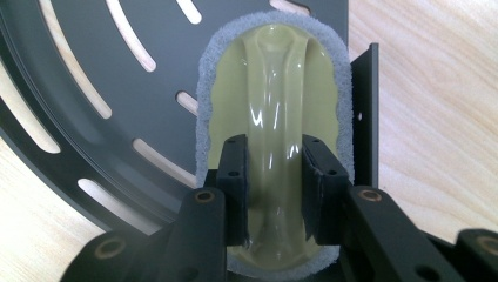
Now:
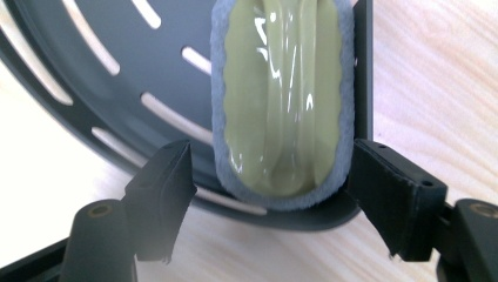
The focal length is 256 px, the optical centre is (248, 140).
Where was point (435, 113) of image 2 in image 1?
[443, 166]
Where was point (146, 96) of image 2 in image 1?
[137, 143]
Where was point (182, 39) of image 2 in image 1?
[176, 85]
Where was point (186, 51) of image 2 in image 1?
[181, 96]
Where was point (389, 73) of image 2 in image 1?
[394, 123]
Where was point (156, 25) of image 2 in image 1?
[151, 68]
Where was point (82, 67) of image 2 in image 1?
[73, 111]
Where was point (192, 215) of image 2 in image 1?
hidden
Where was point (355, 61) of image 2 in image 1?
[357, 115]
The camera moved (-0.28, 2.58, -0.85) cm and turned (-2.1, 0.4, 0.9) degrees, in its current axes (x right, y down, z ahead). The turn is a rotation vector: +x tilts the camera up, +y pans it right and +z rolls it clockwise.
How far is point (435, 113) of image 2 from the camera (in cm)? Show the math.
Same point in image 1: (443, 166)
Lens distortion: small
With the camera's turn undone = (443, 166) rotated by (2.1, -0.4, -0.9) degrees = (440, 153)
Disparity in y = 153 − 113 = 40 px
Pixels from centre = 153 − 140 = 13 px
Depth = (focal length × move down − pixels from centre × move ahead) ÷ disparity = (256 × 2.58 − 13 × (-0.85)) ÷ 40 = (660.48 − (-11.05)) ÷ 40 = 671.53 ÷ 40 = 16.8 cm
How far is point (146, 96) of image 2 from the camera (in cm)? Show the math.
Same point in image 1: (137, 143)
Lens distortion: small
With the camera's turn undone = (137, 143) rotated by (2.1, -0.4, -0.9) degrees = (135, 135)
Disparity in y = 135 − 96 = 39 px
Pixels from centre = 135 − 140 = -5 px
Depth = (focal length × move down − pixels from centre × move ahead) ÷ disparity = (256 × 2.58 − (-5) × (-0.85)) ÷ 39 = (660.48 − 4.25) ÷ 39 = 656.23 ÷ 39 = 16.8 cm
